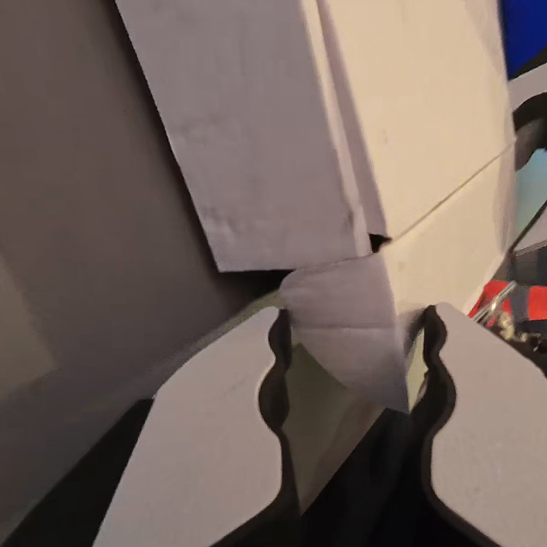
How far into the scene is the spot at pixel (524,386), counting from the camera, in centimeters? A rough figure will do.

8

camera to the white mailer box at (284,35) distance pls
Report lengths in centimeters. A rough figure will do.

10

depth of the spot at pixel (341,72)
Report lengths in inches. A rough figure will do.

4

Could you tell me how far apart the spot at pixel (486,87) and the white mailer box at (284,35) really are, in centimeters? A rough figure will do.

12

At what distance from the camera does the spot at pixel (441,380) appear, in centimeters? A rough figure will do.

9

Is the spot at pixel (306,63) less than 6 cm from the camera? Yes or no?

no

